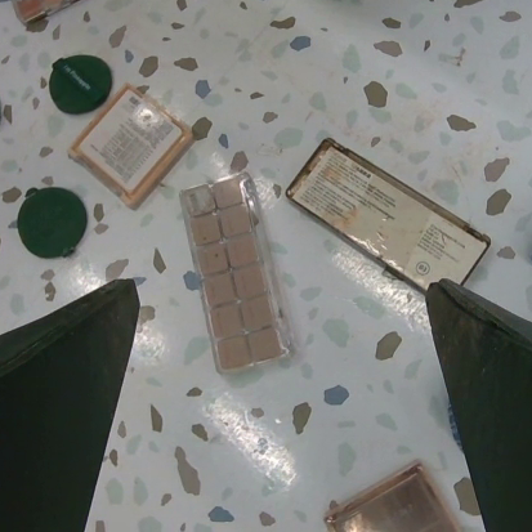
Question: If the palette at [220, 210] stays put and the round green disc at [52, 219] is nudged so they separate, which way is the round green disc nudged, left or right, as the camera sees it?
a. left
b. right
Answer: a

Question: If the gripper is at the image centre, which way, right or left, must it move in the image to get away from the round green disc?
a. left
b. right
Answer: b

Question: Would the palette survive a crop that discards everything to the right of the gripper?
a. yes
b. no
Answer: a

